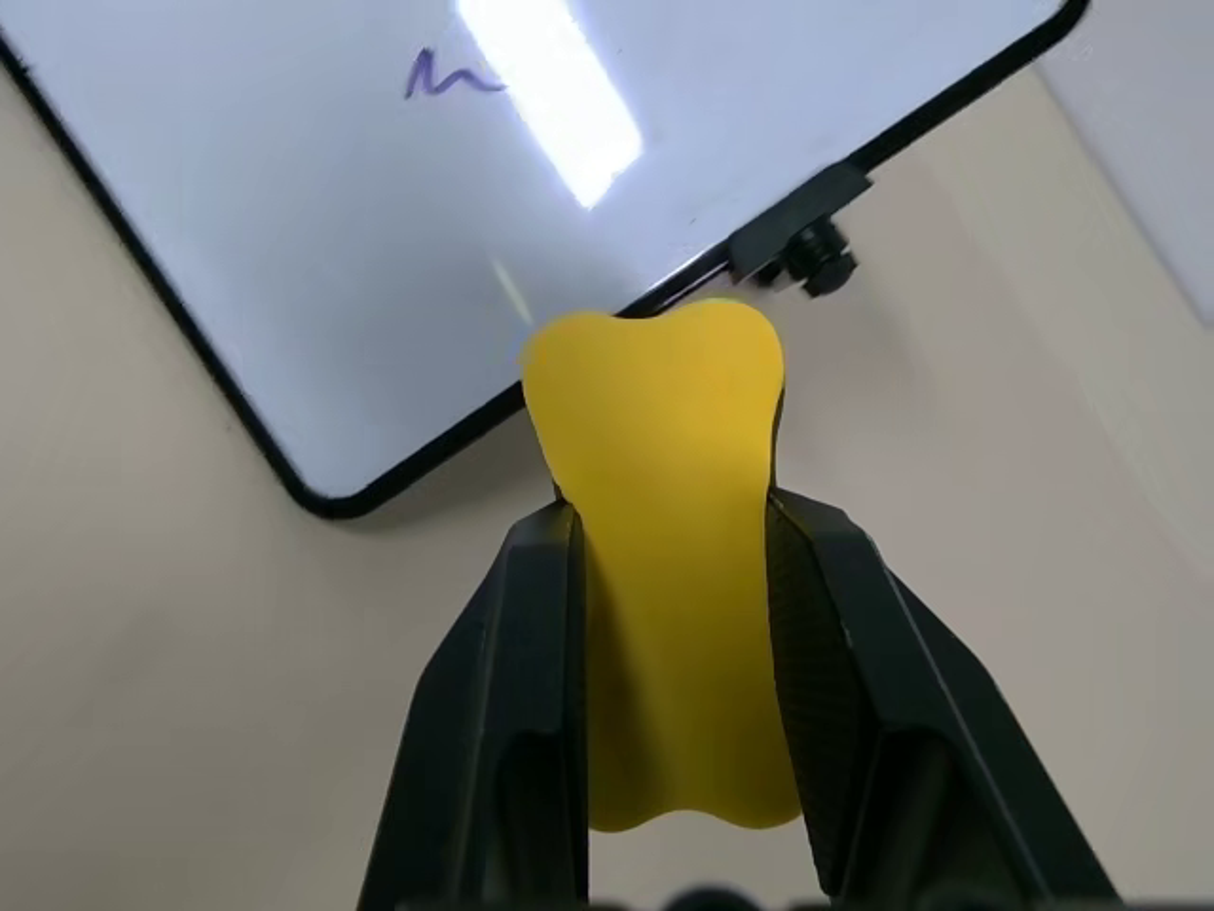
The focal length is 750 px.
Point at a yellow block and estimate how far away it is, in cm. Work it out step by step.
Location: (651, 409)
Edges: (651, 320), (669, 809)
Apparent size = sqrt((669 - 651)**2 + (809 - 320)**2) = 489 px
Real size ~ 6.3 cm
Depth = focal length * real size / apparent size = 750 * 6.3 / 489 = 9.7 cm
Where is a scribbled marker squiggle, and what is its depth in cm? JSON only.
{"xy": [423, 67], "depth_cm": 15.4}
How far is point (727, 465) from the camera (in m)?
0.096
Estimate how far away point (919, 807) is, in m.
0.063
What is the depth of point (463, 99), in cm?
15.5
